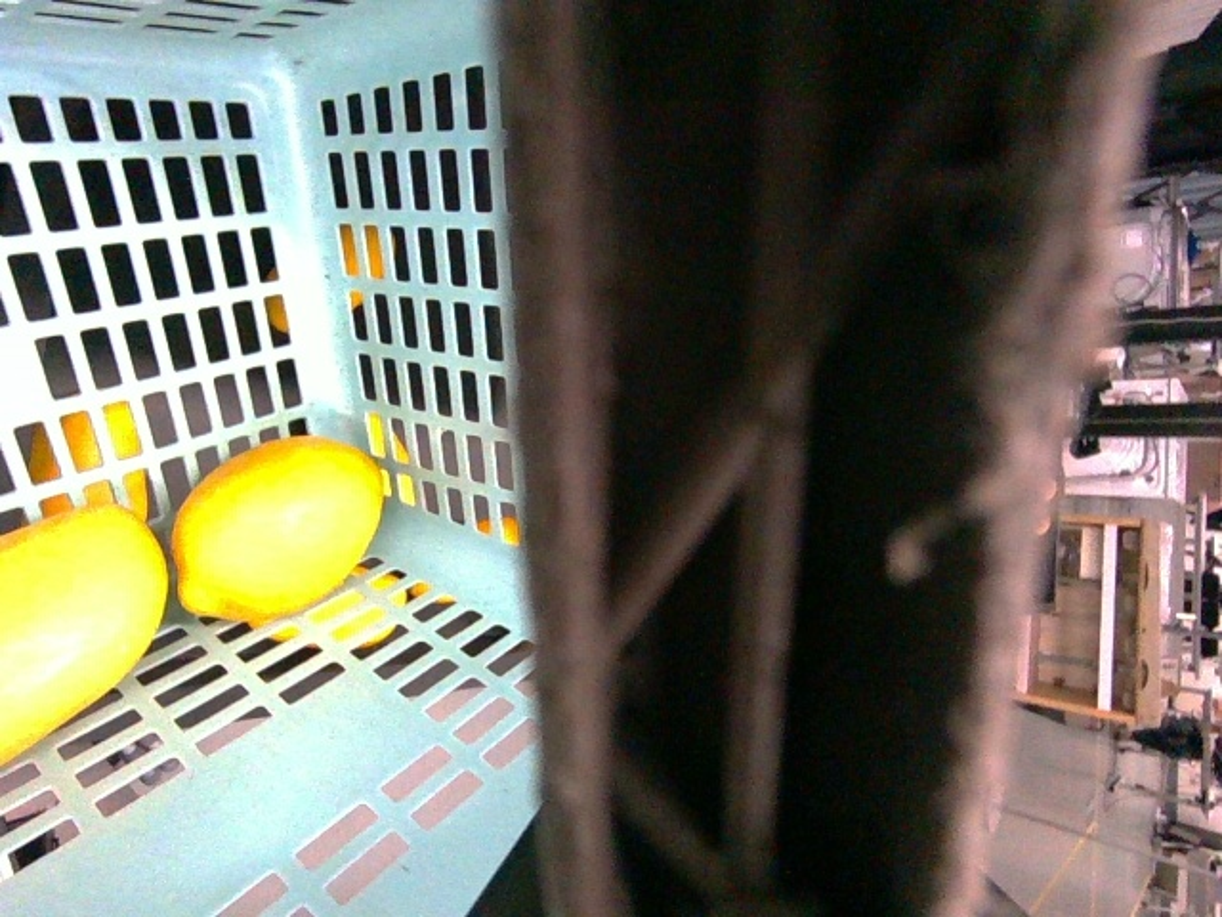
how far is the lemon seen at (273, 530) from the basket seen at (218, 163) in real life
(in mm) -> 139 millimeters.
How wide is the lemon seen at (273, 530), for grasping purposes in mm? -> 78 millimeters.
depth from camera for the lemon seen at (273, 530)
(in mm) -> 283 millimeters.
